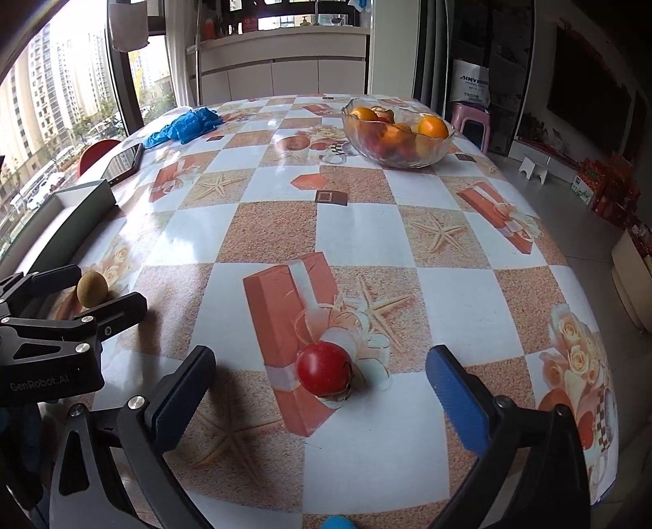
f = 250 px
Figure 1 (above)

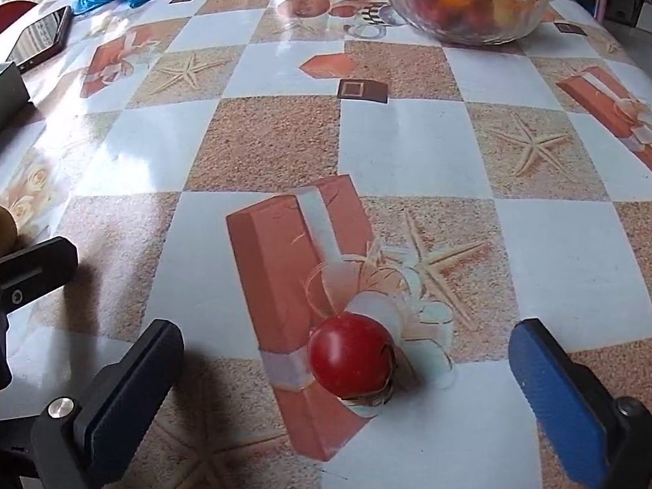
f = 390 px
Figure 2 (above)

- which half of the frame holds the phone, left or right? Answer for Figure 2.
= left
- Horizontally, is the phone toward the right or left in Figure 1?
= left
